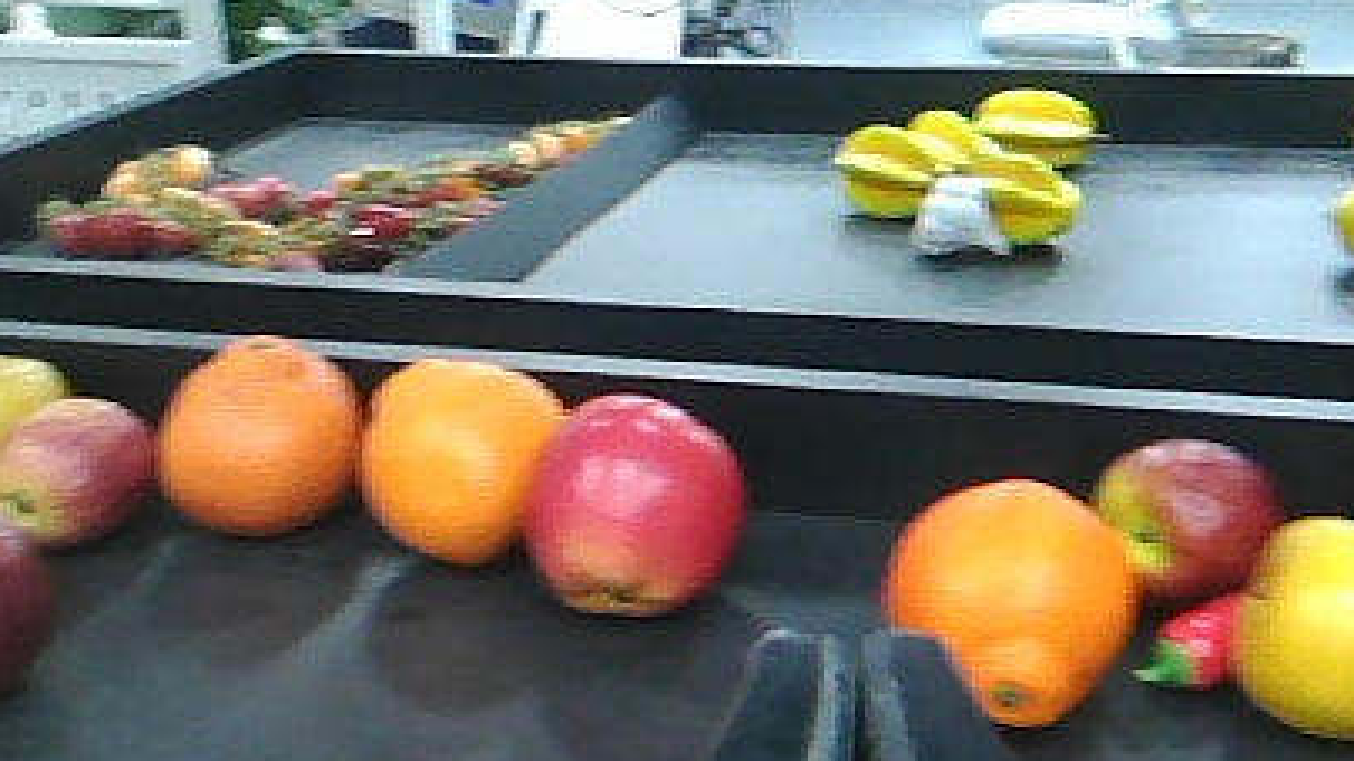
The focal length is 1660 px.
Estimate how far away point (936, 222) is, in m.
1.217
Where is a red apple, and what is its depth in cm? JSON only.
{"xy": [635, 497], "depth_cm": 69.6}
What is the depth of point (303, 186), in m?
1.460
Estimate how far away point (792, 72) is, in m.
1.577
